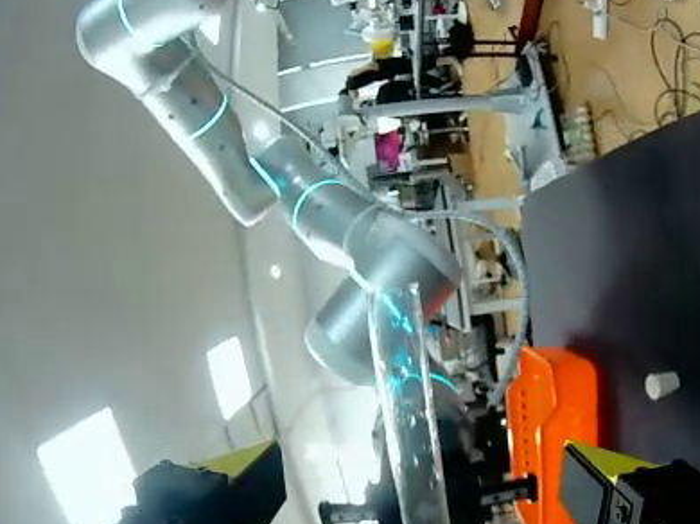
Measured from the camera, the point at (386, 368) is 0.14 metres away.
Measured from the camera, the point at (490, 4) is 2.43 metres away.
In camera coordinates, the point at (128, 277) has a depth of 2.18 metres.
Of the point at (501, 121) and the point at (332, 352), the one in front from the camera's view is the point at (332, 352).
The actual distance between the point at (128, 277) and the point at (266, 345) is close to 1.99 metres.
